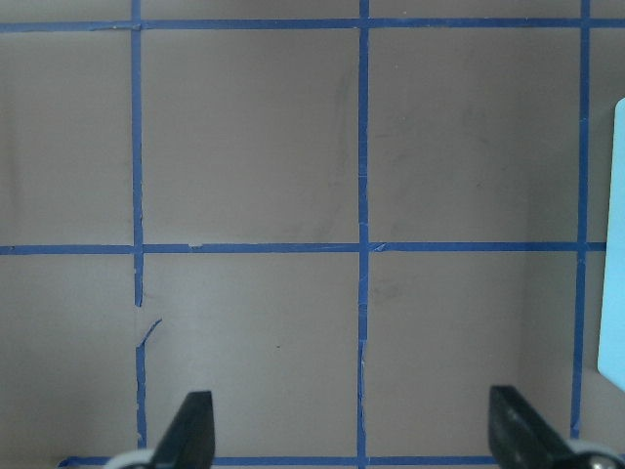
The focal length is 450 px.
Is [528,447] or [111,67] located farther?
[111,67]

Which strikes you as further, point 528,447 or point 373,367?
point 373,367

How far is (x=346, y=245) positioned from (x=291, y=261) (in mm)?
63

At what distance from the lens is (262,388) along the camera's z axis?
0.505m

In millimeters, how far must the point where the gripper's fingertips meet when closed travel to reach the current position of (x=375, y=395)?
371

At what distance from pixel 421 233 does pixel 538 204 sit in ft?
0.431

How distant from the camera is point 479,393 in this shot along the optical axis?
505 millimetres

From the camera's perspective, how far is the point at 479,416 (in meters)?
0.507

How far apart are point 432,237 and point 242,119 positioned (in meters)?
0.243

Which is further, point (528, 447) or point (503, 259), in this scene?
point (503, 259)

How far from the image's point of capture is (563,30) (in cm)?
48.2

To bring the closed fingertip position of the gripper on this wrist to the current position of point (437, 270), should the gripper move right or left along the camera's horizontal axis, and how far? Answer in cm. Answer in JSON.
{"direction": "right", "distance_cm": 12.1}

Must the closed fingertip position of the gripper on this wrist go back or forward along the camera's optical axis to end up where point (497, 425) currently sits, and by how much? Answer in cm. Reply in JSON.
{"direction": "back", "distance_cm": 2.1}

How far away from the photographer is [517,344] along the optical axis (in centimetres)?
50.2

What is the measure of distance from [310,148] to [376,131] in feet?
0.243

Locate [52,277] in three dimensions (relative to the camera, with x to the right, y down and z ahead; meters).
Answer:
(-0.294, 0.050, 0.498)

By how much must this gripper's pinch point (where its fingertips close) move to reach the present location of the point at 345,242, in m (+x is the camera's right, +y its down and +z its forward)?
(0.019, -0.048, 0.336)

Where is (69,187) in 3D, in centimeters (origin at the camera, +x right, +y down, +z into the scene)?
(-27.1, -4.8, 49.2)

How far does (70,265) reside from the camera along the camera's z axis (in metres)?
0.497

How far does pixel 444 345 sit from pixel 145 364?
33.5 cm

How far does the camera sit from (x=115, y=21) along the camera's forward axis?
1.576 ft

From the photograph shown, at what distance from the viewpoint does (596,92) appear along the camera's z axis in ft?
1.593

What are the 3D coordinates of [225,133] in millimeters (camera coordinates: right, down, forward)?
(-101, -106, 488)

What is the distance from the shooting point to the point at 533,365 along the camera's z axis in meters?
0.503

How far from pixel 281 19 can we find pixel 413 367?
15.98 inches
